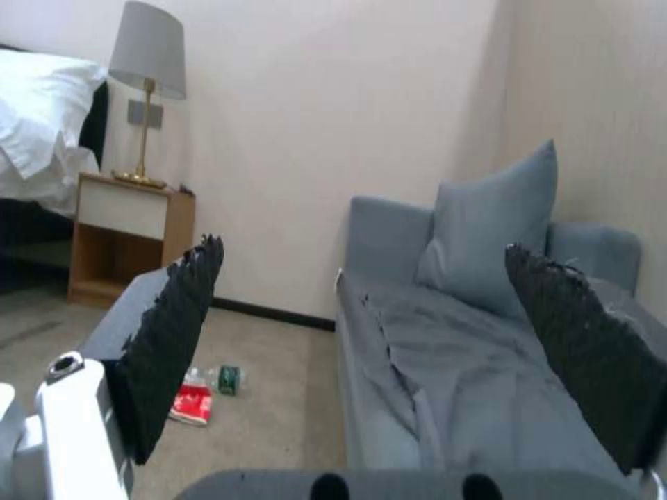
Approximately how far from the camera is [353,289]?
1076mm

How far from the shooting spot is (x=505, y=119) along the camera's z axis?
1.833m

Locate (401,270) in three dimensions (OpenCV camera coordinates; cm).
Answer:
(34.2, 7.1, 171.4)

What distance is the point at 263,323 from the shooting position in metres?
1.795

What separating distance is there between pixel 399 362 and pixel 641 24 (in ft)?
4.055

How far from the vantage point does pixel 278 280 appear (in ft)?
6.199

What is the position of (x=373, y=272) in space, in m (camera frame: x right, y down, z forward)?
(0.198, 0.079, 1.718)

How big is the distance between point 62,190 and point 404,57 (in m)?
1.696

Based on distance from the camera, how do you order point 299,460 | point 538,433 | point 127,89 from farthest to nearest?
point 127,89
point 299,460
point 538,433

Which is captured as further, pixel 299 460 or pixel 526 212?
pixel 526 212

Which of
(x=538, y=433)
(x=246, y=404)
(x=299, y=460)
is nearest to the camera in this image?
(x=538, y=433)

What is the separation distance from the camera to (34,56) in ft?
5.315

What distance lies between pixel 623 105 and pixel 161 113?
6.684ft

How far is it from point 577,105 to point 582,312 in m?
1.598

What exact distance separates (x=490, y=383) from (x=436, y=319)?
0.352 m

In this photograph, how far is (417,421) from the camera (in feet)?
1.347

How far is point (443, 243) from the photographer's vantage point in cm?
154.5

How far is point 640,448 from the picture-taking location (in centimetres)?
7.4

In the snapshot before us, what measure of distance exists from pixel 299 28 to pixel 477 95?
102.6 centimetres

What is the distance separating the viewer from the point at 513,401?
1.647 feet

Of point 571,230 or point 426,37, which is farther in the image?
point 426,37

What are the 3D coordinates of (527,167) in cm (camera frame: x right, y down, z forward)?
(69.1, -22.6, 120.3)
